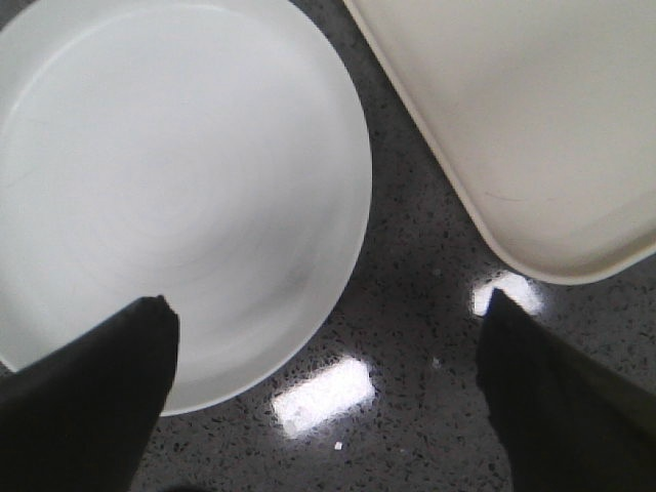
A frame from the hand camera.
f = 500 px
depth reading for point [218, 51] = 0.229 m
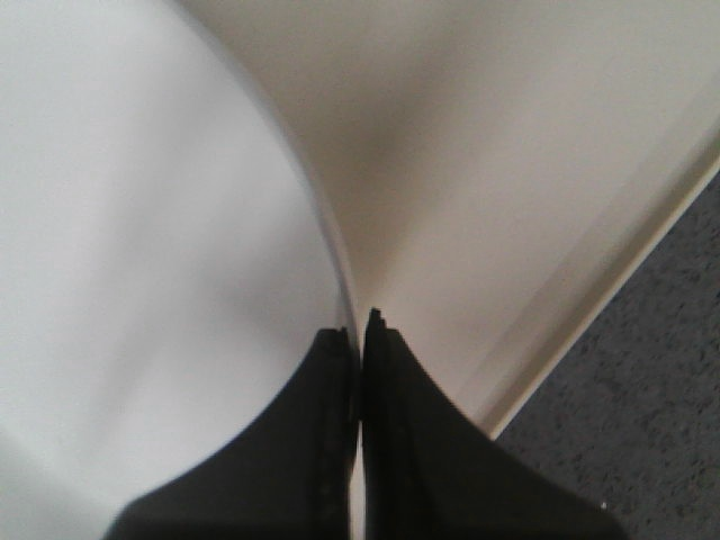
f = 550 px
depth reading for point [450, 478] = 0.067 m
